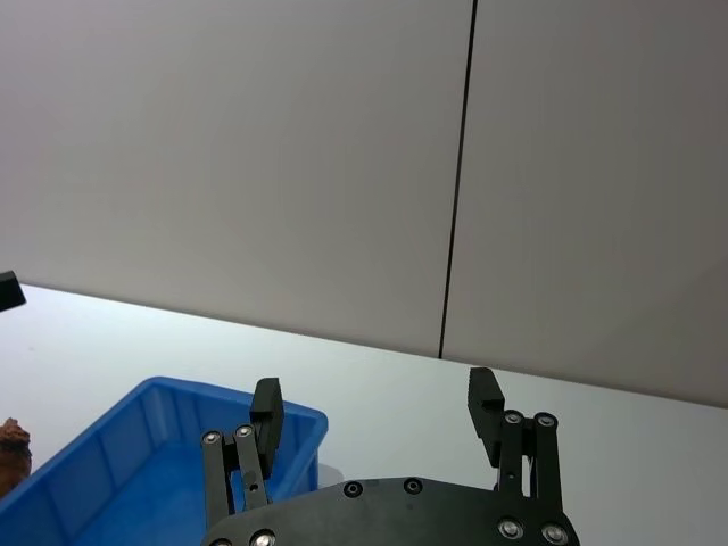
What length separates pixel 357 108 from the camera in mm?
485

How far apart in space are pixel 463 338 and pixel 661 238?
0.775 feet

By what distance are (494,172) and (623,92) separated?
13.2 centimetres

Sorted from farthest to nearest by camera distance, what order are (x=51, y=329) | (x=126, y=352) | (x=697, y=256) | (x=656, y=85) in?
(x=51, y=329) > (x=126, y=352) > (x=697, y=256) > (x=656, y=85)

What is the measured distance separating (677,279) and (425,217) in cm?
26.4

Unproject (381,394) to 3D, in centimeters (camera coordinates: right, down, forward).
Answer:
(2.2, 13.5, 50.2)

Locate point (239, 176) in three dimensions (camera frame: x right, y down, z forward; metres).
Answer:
(-0.153, -0.121, 0.560)

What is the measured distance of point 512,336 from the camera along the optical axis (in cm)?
53.3

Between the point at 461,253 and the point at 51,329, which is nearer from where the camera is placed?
the point at 461,253

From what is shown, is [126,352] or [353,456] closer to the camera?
[353,456]

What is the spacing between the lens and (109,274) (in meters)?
0.676

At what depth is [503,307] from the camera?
523 millimetres

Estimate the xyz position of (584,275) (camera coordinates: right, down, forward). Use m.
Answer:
(0.239, 0.002, 0.479)

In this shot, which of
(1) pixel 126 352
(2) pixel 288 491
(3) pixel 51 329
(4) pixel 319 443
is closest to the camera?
(2) pixel 288 491

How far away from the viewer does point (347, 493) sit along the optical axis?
0.112 metres

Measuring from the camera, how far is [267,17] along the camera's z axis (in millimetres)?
476

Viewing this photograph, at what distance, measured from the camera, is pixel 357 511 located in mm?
106

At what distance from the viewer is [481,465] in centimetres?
41.3

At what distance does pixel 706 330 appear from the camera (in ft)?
1.512

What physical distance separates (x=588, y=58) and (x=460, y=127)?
128mm

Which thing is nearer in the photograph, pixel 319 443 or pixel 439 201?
pixel 319 443

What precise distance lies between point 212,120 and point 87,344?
0.330 metres

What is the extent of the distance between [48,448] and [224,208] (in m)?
0.322
